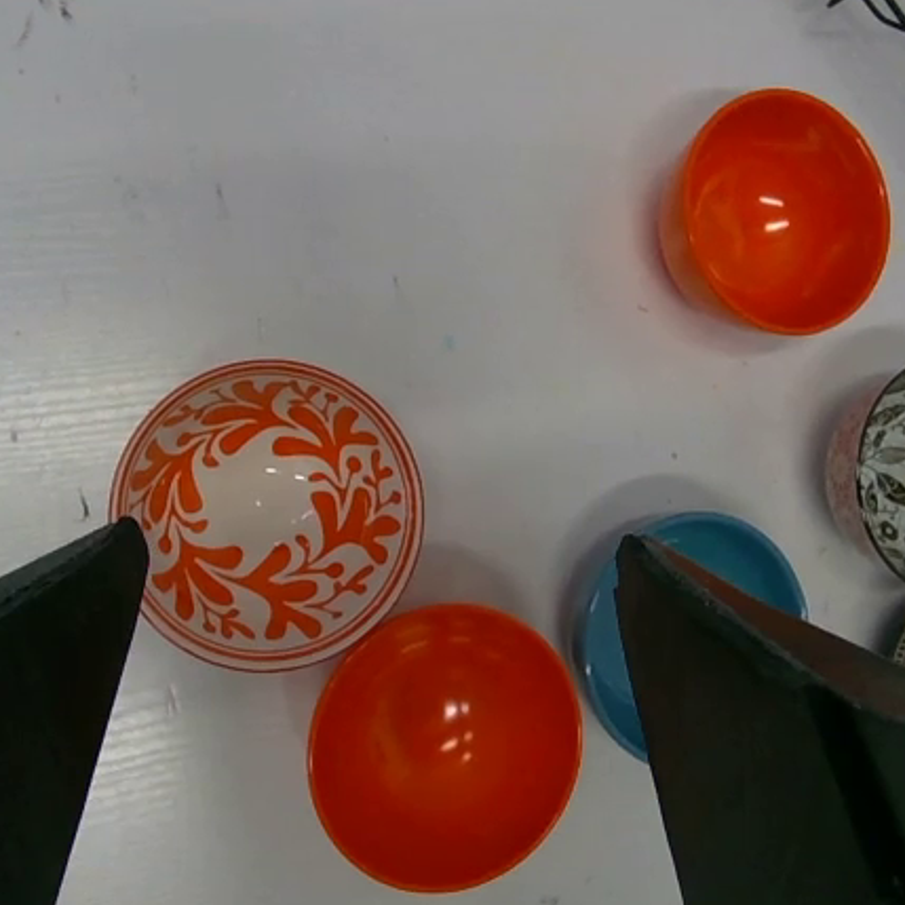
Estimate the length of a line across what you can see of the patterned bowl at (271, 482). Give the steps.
Real size ≈ 11.4 cm
Edge pixels: (225, 368), (319, 662)
Size in the image = sqrt((319 - 225)^2 + (662 - 368)^2) = 309 px
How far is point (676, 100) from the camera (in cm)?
42.0
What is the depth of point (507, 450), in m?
0.39
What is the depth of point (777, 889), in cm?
8.3
